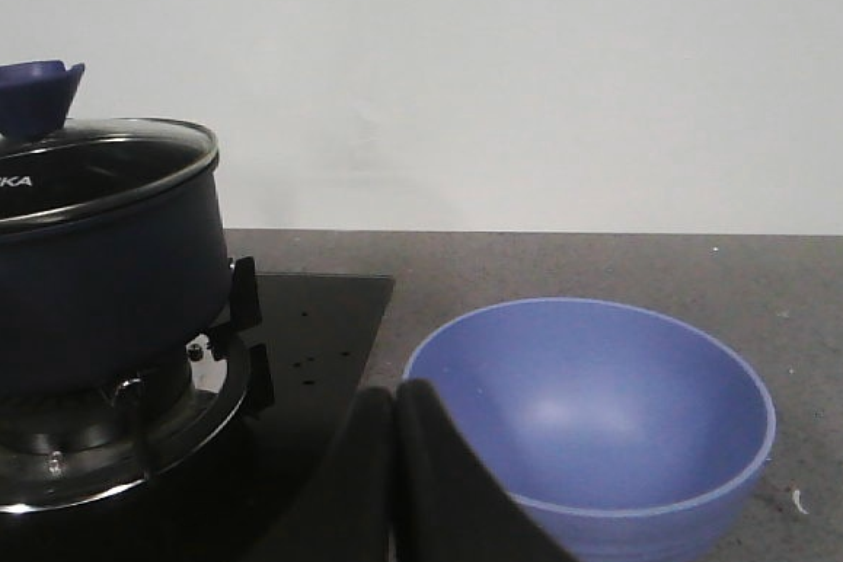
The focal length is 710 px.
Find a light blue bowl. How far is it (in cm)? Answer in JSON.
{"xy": [596, 424], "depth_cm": 36.4}
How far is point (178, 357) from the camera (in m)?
0.41
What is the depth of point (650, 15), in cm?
56.2
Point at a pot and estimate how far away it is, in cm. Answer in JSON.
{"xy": [66, 280], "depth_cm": 31.0}
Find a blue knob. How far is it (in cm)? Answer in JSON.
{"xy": [19, 96], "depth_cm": 34.0}
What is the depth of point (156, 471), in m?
0.36
